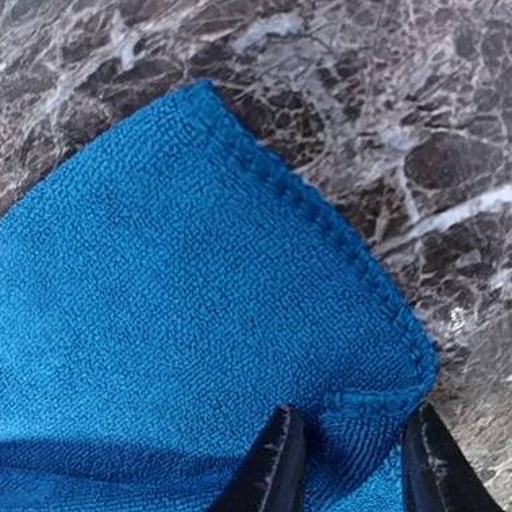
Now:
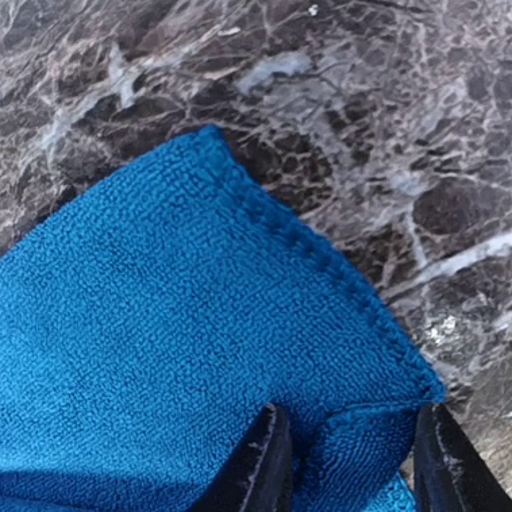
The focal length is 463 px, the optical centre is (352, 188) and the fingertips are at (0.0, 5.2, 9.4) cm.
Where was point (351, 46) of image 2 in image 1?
[342, 7]
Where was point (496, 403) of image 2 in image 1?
[494, 365]
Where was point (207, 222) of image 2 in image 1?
[200, 171]
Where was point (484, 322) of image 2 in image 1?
[479, 279]
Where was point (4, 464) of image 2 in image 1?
[2, 430]
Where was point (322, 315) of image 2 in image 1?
[311, 265]
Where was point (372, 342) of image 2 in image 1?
[360, 295]
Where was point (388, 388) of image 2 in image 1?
[380, 347]
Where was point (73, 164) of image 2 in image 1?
[75, 125]
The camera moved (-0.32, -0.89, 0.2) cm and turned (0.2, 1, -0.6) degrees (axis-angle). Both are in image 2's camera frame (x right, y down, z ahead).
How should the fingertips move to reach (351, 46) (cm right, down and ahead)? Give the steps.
Same point in image 1: (342, 7)
Lens distortion: too large to triangulate
Depth by eye ~ 8.9 cm
Right of the camera = (x - centre x) * depth / focal length = (351 - 352) * 8.9 / 463 = 0.0 cm
Down from the camera = (y - centre y) * depth / focal length = (46 - 188) * 8.9 / 463 = -2.7 cm
Offset = (right, down, depth) - fingertips = (0.0, -2.7, 8.9) - (0.0, 5.2, 9.4) = (0.0, -7.9, -0.5) cm
Between the fingers? no
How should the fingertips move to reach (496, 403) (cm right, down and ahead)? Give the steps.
Same point in image 1: (494, 365)
Lens distortion: too large to triangulate
Depth by eye ~ 10.2 cm
Right of the camera ~ 3.5 cm
Down from the camera ~ 5.3 cm
Offset = (right, down, depth) - fingertips = (3.5, 5.3, 10.2) - (0.0, 5.2, 9.4) = (3.5, 0.1, 0.8) cm
Between the fingers? maybe
